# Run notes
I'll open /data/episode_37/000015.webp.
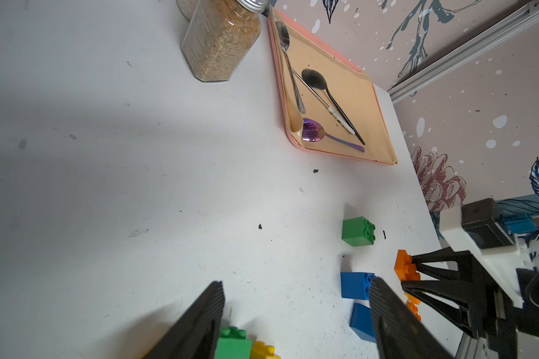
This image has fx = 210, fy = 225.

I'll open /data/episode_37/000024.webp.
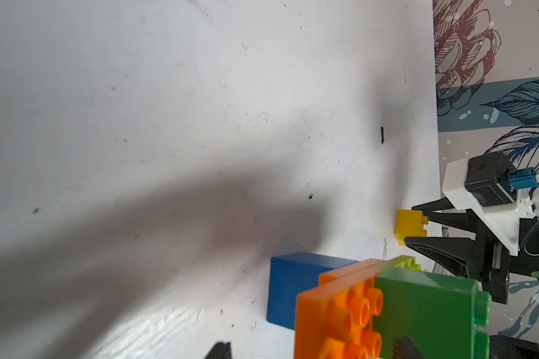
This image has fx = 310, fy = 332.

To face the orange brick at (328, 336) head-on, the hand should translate 0.6 centimeters to the right and 0.3 centimeters up.
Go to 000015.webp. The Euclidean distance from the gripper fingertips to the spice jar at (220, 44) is 21.8 centimeters.
